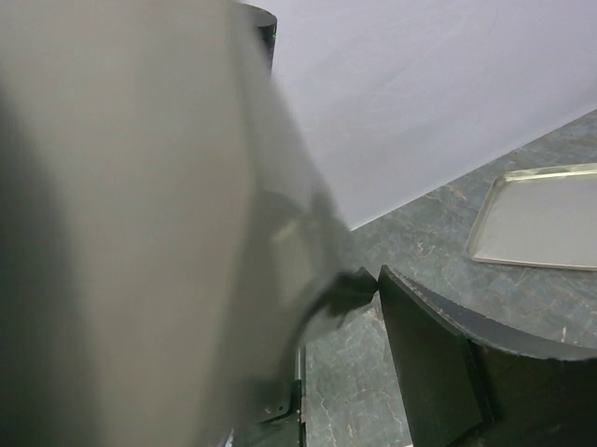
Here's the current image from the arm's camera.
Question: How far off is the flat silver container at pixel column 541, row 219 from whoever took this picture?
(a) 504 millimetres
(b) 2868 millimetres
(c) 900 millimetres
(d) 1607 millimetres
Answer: a

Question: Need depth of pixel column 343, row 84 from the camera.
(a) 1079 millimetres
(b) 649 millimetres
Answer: b

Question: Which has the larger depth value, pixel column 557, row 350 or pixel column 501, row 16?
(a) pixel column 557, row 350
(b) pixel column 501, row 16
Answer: b

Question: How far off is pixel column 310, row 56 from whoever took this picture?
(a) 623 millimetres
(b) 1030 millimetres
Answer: a

